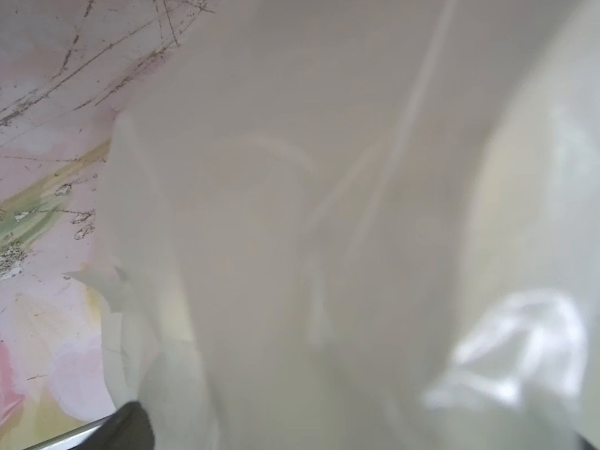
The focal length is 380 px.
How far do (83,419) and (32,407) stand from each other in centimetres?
3.4

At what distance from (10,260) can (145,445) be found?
0.225m

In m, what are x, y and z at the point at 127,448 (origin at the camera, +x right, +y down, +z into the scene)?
(-0.038, 0.047, 0.091)

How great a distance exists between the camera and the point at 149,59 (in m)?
0.280

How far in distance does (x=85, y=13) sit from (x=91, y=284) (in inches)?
6.75

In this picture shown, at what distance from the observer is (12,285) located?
26.8 cm

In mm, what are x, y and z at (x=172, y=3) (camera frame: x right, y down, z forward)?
(-93, -152, 280)

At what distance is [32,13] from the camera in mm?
248

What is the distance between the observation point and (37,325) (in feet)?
0.913

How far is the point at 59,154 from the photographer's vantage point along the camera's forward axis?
26.6 centimetres

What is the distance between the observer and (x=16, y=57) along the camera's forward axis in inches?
9.77

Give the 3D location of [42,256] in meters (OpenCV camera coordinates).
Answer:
(-0.172, 0.019, 0.272)

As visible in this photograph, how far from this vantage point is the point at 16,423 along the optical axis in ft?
0.933

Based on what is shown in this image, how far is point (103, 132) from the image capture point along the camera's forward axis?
0.902ft

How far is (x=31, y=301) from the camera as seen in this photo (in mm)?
274
